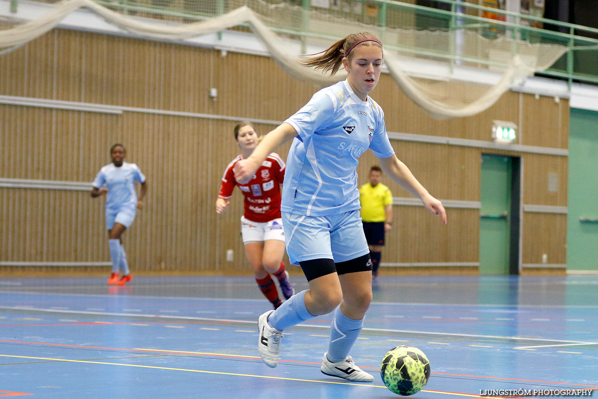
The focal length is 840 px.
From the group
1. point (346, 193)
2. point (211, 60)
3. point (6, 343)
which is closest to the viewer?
point (346, 193)

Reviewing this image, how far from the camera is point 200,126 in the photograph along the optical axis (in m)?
17.1

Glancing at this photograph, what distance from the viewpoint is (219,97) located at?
17.4 meters

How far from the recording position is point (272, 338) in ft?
14.2

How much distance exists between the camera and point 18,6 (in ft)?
46.4

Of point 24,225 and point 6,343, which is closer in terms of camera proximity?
point 6,343

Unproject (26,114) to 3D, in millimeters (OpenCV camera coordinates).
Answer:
(-4901, -1526, 15133)

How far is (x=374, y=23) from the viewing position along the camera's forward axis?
17547 millimetres

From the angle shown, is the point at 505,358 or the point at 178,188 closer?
the point at 505,358

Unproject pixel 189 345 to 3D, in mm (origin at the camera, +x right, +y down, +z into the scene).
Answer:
(-716, 956, 5496)

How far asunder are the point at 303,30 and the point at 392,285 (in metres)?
4.83

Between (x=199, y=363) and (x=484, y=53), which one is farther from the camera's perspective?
(x=484, y=53)

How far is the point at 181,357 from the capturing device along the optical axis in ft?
15.9

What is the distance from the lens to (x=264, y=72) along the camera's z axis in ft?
59.4

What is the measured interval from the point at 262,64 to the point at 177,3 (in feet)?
11.5

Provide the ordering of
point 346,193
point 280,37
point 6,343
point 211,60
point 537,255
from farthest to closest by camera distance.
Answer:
point 537,255
point 211,60
point 280,37
point 6,343
point 346,193

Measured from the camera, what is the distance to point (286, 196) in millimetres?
4348

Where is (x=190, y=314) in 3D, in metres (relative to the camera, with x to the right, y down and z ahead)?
(-1.05, 1.12, 8.18)

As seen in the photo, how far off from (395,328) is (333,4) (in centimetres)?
1144

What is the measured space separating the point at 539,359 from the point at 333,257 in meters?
1.51

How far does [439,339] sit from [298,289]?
243 inches

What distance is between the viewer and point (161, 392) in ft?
12.0

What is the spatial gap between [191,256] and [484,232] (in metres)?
9.26
